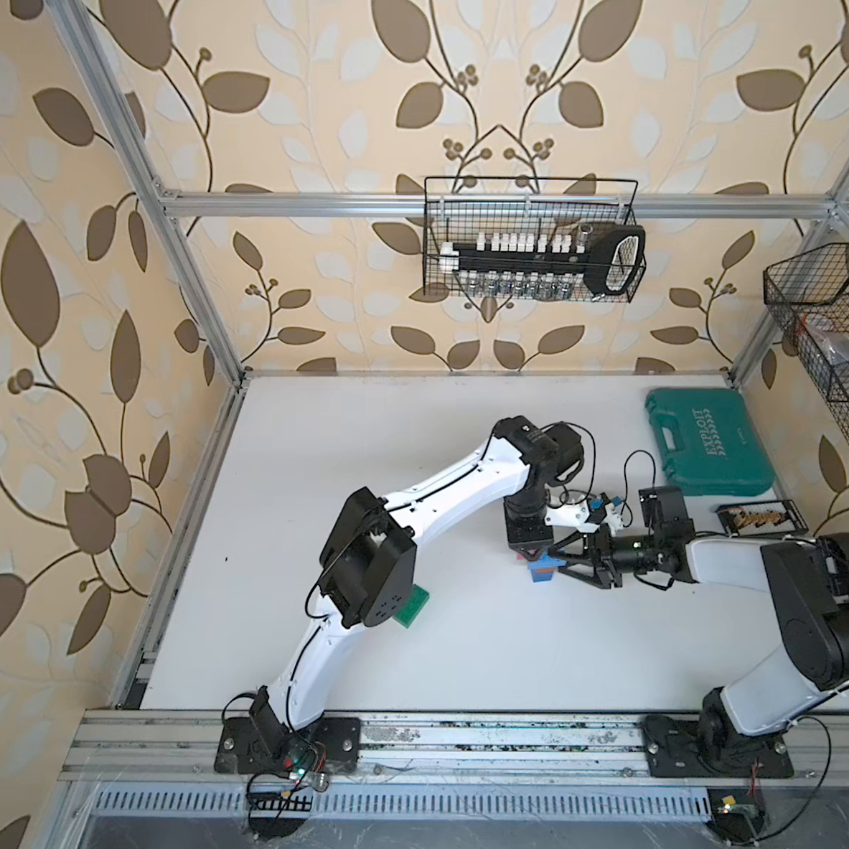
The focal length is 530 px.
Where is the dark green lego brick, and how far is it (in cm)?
(417, 598), 88.2 cm
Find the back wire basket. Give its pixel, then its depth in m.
(456, 209), 0.926 m
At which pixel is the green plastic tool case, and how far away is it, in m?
(710, 443), 1.036 m
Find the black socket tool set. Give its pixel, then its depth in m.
(596, 260), 0.848 m
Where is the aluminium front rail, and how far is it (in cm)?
(96, 749), 76.5 cm
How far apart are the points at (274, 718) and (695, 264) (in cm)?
104.5
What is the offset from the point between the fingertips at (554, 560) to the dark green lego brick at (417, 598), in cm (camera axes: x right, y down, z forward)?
-22.8, 6.4, 0.3
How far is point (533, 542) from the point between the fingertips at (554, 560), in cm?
14.8
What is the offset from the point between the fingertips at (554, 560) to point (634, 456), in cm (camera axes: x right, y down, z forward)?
13.0, -17.4, -0.9
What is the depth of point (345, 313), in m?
1.131
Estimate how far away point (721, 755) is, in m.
0.675
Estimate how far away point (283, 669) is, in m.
0.642
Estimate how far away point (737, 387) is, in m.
1.256
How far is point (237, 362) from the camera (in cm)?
124.6
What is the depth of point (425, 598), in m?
0.893
